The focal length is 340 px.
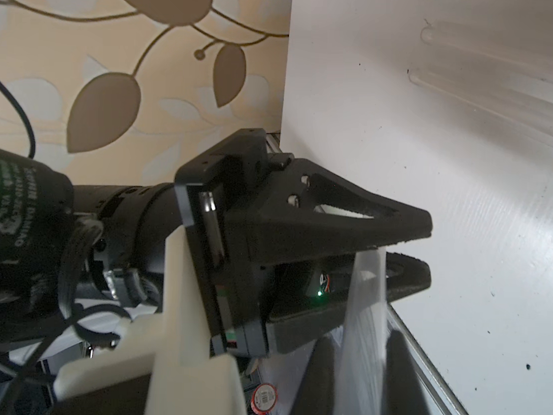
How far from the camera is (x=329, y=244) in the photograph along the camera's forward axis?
0.453ft

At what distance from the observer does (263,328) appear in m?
0.155

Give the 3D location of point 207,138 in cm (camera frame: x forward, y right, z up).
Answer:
(67.0, -12.2, 12.5)

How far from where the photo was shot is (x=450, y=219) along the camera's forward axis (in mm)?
243

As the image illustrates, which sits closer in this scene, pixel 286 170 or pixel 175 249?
pixel 175 249

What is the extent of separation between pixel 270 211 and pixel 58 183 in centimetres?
11.1

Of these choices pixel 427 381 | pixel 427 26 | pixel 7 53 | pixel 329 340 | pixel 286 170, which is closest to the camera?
pixel 329 340

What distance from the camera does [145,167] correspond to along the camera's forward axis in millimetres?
669

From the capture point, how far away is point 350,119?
14.53 inches

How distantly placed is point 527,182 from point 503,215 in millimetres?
28

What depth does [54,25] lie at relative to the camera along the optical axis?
52.9 centimetres

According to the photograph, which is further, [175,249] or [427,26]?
[427,26]

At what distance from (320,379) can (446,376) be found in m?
0.250

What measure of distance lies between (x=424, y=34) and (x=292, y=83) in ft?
1.013

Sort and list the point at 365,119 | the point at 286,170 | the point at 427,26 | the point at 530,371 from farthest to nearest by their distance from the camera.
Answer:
the point at 365,119 → the point at 427,26 → the point at 530,371 → the point at 286,170

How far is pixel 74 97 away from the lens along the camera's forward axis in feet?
1.911

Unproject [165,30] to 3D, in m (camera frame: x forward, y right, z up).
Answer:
(0.558, -0.170, 0.264)

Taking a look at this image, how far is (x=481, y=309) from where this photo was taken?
227 millimetres

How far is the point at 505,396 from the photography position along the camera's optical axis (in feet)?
0.717

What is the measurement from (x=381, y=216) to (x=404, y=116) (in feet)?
0.522

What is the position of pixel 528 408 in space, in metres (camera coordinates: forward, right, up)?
(0.203, 0.162, -0.122)

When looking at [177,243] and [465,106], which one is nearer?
[177,243]

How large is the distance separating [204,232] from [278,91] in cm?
55.9
